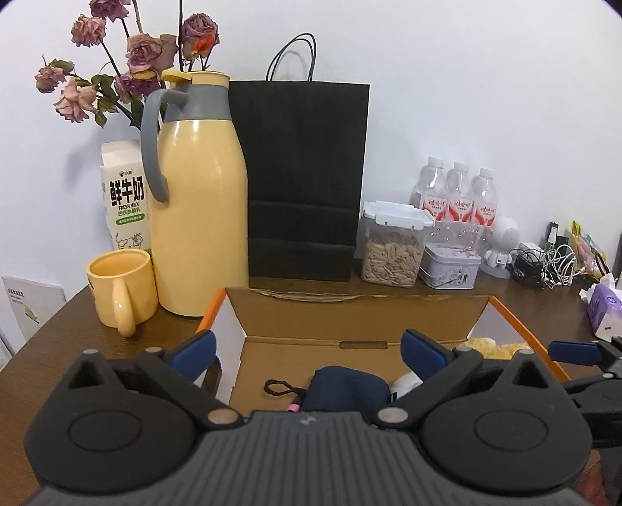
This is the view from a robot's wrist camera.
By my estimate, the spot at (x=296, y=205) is 455 mm from the camera.
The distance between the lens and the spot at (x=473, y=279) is 485 mm.
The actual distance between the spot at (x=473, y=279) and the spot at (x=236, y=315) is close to 427 mm.
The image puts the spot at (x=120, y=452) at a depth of 39 mm.
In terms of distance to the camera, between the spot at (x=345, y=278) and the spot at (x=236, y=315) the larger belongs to the spot at (x=345, y=278).
